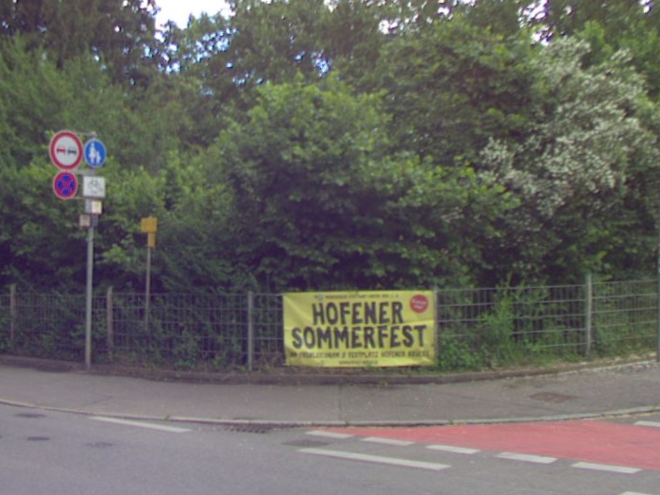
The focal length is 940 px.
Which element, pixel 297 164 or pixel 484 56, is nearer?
pixel 297 164

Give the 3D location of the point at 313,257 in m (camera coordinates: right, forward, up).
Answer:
(-0.25, 13.26, -0.13)

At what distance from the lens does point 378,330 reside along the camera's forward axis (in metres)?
13.0

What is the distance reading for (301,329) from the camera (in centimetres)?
1310

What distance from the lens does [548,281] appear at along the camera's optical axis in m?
14.9

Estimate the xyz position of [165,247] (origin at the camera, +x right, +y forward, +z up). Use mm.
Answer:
(-2561, 14521, -7)

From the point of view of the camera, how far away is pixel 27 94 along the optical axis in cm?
1830

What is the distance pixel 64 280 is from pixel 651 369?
8763mm

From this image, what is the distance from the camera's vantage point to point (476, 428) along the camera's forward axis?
33.9 feet

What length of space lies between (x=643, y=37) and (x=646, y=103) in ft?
26.6

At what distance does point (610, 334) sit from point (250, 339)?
17.1 ft

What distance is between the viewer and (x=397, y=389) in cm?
1242

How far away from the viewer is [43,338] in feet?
49.2

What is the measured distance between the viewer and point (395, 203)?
42.3 feet

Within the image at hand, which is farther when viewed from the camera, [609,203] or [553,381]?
[609,203]

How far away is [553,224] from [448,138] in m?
1.98

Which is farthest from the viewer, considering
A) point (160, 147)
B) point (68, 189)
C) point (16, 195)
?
point (160, 147)

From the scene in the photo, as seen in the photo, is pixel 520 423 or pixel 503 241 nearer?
pixel 520 423

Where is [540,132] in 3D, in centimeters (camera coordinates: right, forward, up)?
(301, 1484, 164)

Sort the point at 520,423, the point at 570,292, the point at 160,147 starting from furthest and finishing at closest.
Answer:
the point at 160,147
the point at 570,292
the point at 520,423

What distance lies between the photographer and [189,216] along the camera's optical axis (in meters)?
14.0

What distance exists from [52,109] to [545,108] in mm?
9458

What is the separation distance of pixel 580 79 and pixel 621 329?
375 cm
